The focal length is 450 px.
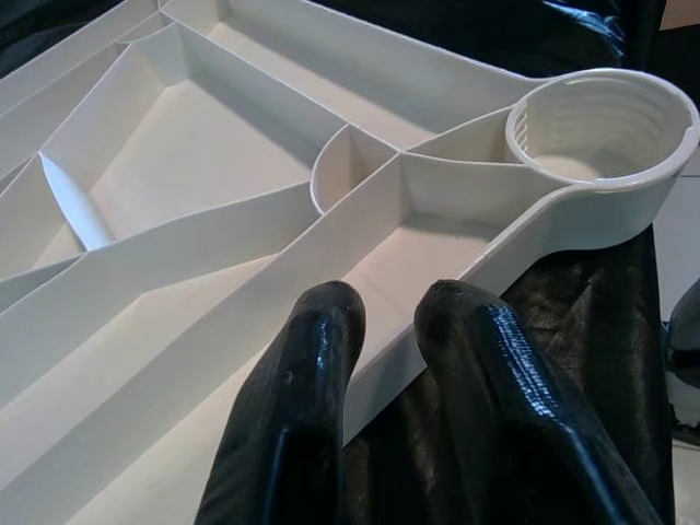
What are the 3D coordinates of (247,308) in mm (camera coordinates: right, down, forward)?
(-34, 15, 138)

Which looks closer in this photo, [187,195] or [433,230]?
[433,230]

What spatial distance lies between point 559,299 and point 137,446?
135 millimetres

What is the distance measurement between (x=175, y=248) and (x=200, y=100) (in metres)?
0.125

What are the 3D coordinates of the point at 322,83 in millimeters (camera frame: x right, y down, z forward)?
(-17, -93, 228)

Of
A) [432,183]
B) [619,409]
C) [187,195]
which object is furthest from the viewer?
[187,195]

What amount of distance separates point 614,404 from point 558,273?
0.041 metres

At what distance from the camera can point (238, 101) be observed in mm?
236

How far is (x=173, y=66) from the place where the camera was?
265 mm

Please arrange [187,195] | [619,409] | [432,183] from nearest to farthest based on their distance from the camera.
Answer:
[619,409], [432,183], [187,195]

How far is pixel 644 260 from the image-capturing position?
13.4 cm

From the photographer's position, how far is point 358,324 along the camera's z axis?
9.1 centimetres

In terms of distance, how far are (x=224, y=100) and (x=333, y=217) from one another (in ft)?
0.465

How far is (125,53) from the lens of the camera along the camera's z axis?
25.3 centimetres

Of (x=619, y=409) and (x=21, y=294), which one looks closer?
(x=619, y=409)

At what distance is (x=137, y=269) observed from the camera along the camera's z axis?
165 mm

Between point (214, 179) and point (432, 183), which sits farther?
point (214, 179)

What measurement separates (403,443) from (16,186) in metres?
0.211

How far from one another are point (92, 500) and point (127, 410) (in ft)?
0.104

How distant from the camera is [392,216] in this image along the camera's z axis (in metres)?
0.157

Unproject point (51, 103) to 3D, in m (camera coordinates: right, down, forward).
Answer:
(-0.176, -0.092, 0.251)

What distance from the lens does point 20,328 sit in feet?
0.503

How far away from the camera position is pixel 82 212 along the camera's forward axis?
203mm
